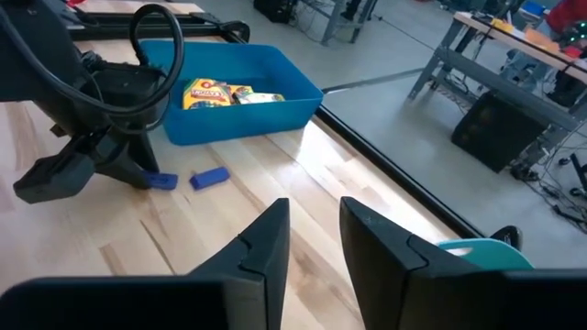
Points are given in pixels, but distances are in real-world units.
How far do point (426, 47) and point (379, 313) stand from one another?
16.066 ft

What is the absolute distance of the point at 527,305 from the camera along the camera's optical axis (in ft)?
0.119

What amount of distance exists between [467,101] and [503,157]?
72.1 centimetres

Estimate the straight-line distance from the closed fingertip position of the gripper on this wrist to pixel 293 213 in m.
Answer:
0.280

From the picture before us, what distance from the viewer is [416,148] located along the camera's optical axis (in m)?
2.311

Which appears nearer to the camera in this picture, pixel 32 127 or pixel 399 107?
pixel 32 127

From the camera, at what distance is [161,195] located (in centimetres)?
34.7

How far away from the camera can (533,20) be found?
275.3cm

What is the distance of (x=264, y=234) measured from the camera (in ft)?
0.251

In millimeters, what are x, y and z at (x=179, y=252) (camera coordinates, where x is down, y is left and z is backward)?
(90, 115, -304)

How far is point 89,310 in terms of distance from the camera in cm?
3.4

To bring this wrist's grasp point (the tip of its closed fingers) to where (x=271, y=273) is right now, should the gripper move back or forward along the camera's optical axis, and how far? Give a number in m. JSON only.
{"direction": "back", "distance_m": 0.047}

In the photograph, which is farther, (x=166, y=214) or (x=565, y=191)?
(x=565, y=191)

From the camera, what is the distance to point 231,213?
358 millimetres

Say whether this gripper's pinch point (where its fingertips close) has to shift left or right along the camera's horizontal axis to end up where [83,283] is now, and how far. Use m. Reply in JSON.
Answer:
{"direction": "left", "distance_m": 0.034}

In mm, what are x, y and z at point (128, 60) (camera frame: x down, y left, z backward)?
(-182, 288, -524)

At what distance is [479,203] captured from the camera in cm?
202.7

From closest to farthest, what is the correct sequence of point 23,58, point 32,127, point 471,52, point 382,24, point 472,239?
point 23,58 → point 472,239 → point 32,127 → point 471,52 → point 382,24

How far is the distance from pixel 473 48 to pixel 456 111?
2.382ft

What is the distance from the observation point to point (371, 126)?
2.364 m

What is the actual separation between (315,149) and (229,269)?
0.442 m

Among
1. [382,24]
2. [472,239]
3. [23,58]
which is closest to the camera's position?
[23,58]

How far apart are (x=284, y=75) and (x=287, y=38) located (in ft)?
9.441

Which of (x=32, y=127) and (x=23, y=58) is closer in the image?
(x=23, y=58)

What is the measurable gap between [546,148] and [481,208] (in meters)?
0.832

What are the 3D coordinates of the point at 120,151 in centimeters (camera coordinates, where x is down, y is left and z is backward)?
(-1.2, 16.4, -28.5)

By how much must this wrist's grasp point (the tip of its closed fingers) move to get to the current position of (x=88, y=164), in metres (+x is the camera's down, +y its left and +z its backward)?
(-0.018, 0.180, -0.139)
